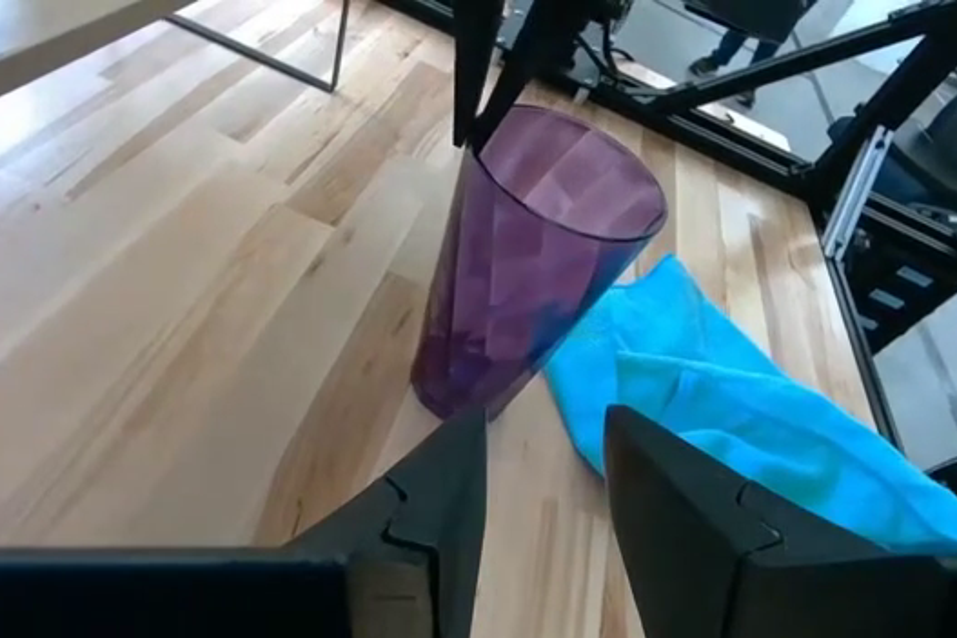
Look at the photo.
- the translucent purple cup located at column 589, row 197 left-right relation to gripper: right
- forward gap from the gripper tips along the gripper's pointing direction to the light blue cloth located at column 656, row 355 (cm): 29.1
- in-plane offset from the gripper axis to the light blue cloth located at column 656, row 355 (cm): right 9.9 / down 10.2
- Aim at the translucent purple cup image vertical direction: up
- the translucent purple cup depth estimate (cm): 28.3
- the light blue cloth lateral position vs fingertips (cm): right 9.9
